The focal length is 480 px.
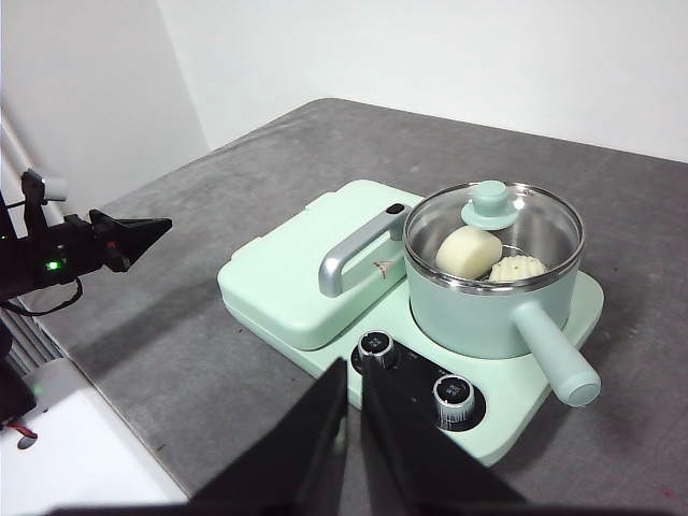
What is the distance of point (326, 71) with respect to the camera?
1.145 metres

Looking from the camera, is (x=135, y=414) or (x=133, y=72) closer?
(x=135, y=414)

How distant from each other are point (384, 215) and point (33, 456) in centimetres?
43.6

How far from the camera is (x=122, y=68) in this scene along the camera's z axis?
57.73 inches

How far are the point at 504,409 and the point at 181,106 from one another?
1560mm

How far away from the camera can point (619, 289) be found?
0.550 meters

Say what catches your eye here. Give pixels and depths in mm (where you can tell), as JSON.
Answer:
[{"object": "glass lid", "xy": [493, 220]}, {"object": "hinged griddle", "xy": [306, 274], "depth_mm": 515}, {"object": "control knob", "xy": [376, 346], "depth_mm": 442}, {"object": "ridged bun", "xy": [518, 270]}, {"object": "smooth bun", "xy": [468, 253], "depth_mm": 454}, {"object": "long handle", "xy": [556, 353], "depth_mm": 357}]

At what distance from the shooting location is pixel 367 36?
3.312 feet

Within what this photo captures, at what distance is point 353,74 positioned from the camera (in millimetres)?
1094

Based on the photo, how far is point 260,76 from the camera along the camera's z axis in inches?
52.49

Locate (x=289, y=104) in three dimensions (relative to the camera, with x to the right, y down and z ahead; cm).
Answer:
(-17.0, -41.0, 131.1)

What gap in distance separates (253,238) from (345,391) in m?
0.659

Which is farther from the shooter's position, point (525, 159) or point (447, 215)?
point (525, 159)

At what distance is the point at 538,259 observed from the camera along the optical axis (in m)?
0.447

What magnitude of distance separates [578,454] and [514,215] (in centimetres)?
21.0

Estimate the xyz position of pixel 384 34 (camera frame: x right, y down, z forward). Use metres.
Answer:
(0.064, -0.446, 0.978)

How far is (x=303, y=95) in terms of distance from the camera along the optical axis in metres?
1.246

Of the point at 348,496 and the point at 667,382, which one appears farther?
the point at 667,382
